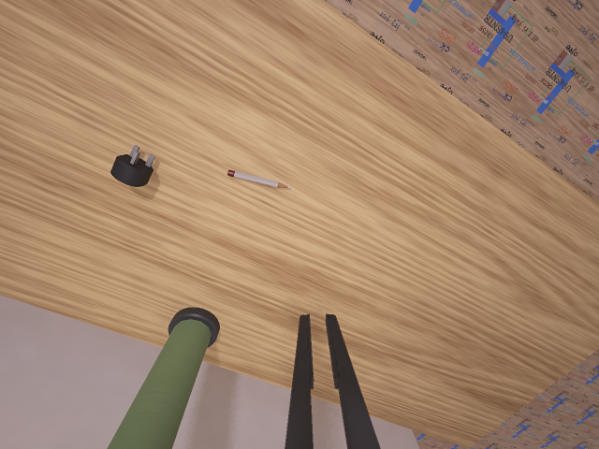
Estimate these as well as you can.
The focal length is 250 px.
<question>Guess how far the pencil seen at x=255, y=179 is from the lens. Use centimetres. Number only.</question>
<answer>36.7</answer>
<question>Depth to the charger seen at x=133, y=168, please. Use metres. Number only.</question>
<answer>0.322</answer>
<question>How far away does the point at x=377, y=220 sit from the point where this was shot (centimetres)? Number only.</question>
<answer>40.9</answer>
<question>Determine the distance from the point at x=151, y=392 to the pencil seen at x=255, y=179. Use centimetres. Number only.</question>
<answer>31.6</answer>
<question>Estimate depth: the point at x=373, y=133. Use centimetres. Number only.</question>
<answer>35.7</answer>
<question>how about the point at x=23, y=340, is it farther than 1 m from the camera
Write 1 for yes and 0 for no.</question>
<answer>0</answer>
